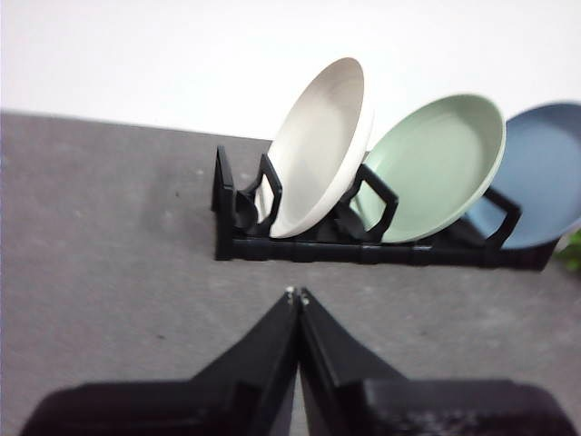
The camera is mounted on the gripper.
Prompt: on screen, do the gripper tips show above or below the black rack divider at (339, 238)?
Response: The gripper tips appear below the black rack divider at (339, 238) in the 2D image.

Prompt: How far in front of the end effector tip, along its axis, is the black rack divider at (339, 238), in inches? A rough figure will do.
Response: Around 13 inches forward.

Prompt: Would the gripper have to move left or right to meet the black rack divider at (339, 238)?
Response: I'd say right.

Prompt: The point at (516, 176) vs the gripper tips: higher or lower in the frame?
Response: The point at (516, 176) is higher in the frame.

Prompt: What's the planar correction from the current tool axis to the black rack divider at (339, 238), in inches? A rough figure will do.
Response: Move 2 inches right and 5 inches down.

